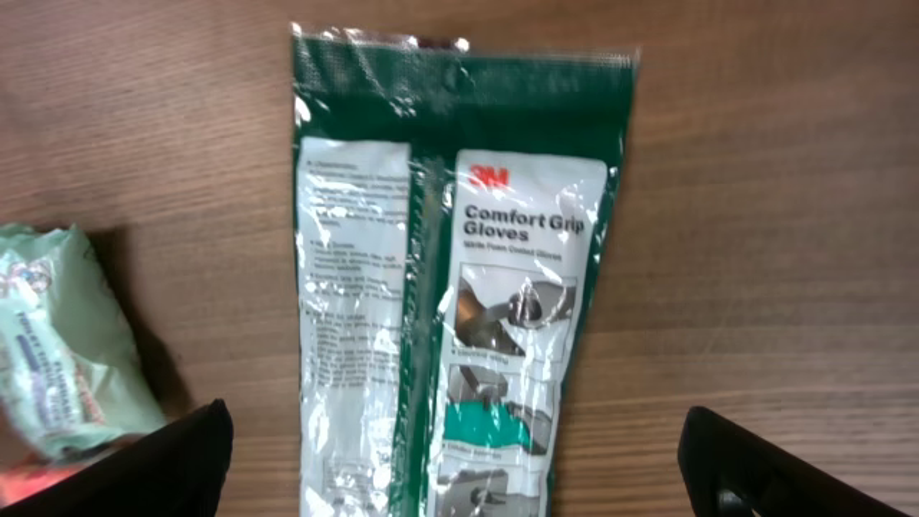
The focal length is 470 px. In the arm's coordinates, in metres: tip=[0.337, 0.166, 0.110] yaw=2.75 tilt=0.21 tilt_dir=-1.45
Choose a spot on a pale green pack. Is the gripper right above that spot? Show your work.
Pale green pack: at (75, 392)
Spot straight below the gripper: (483, 278)
Offset right in the picture ~ -0.198 m
Offset up in the picture ~ -0.062 m
Picture right, in the arm's axes = (cos(yaw), sin(yaw)) = (cos(2.75), sin(2.75)) = (-0.924, 0.382)
Picture up, in the arm's axes = (-sin(yaw), cos(yaw)) = (-0.382, -0.924)
Move = offset right * picture right + offset up * picture up = -0.198 * (-0.924, 0.382) + (-0.062) * (-0.382, -0.924) = (0.207, -0.018) m
New position = tip + move = (0.337, 0.166) + (0.207, -0.018) = (0.544, 0.148) m
Length of the move = sqrt(0.207**2 + (-0.018)**2) = 0.208 m
Lined up (within 0.02 m)? 0.208 >= 0.02, so no
